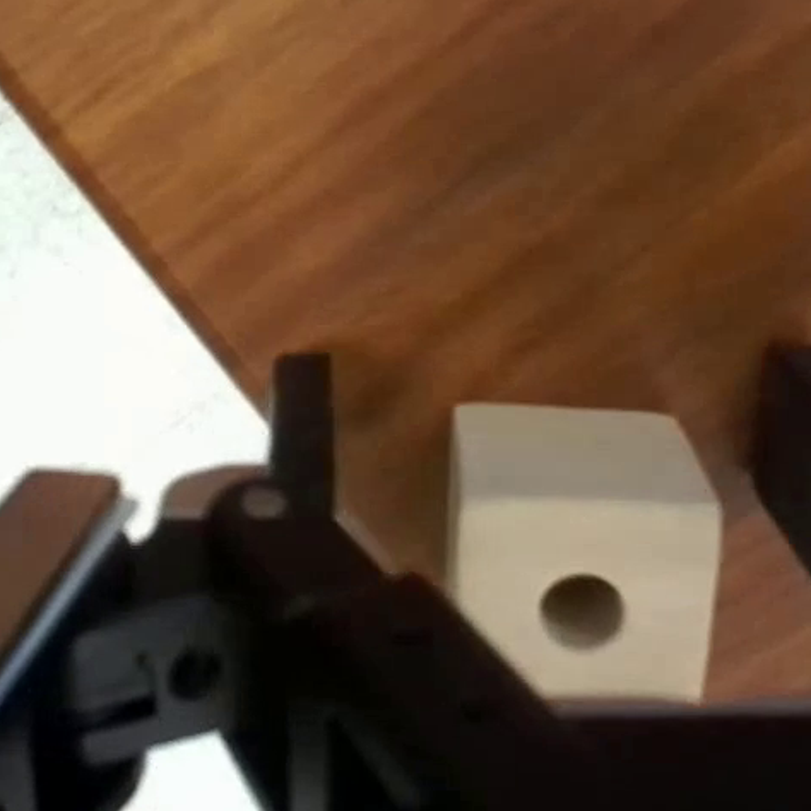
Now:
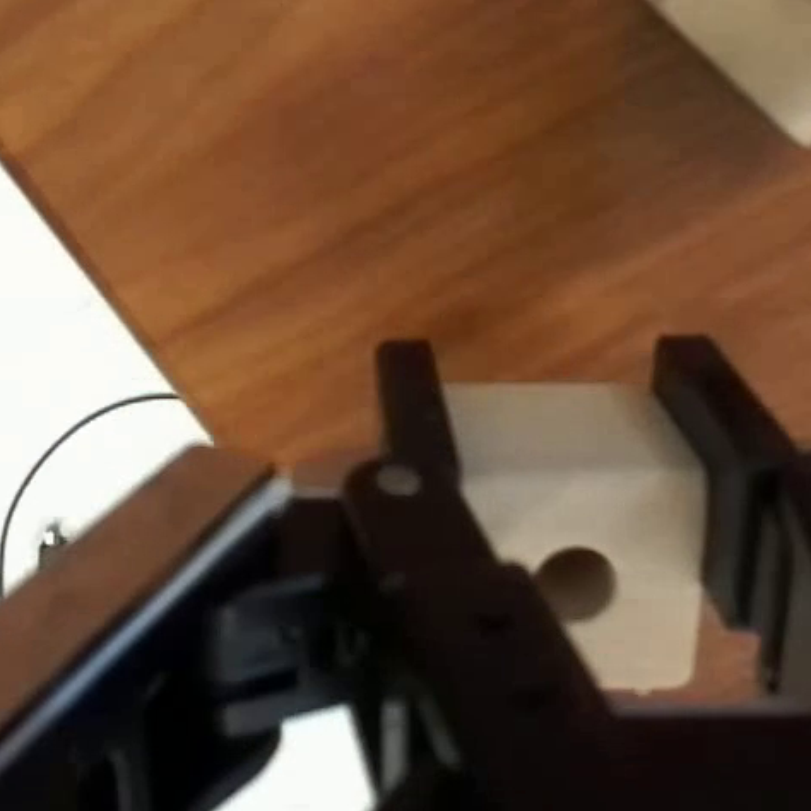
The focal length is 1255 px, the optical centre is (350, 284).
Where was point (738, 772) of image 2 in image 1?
on the gripper
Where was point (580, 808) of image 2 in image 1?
on the gripper
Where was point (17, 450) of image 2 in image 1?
hidden
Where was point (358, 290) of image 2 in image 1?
hidden
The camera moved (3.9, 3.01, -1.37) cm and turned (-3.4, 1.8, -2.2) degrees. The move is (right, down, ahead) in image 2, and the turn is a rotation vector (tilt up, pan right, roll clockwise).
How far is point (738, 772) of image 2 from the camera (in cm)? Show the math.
Same point in image 1: it moves with the camera, so can't triangulate
Depth ≈ 9.0 cm
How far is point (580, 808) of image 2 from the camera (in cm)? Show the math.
Same point in image 1: it moves with the camera, so can't triangulate
Depth ≈ 7.5 cm
